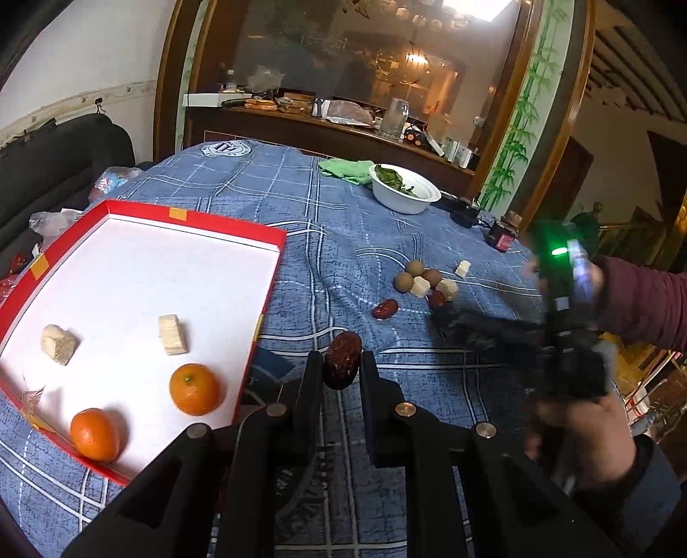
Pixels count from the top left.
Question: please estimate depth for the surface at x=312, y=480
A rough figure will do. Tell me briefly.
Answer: The camera sees the surface at x=312, y=480 at a depth of 0.12 metres.

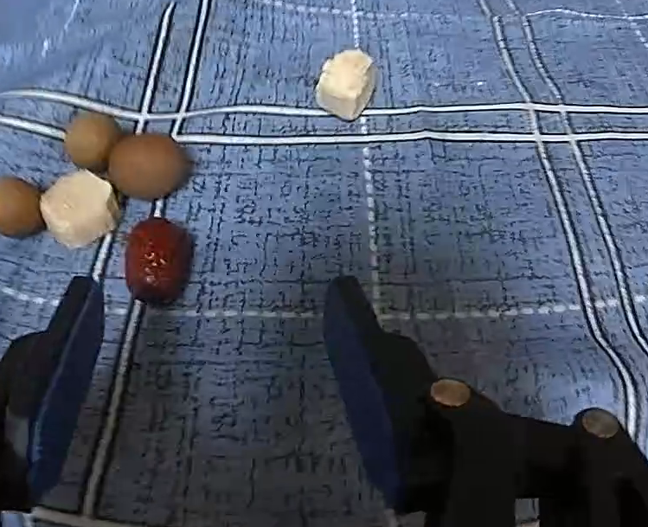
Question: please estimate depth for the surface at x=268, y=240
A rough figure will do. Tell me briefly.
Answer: The camera sees the surface at x=268, y=240 at a depth of 0.16 metres.

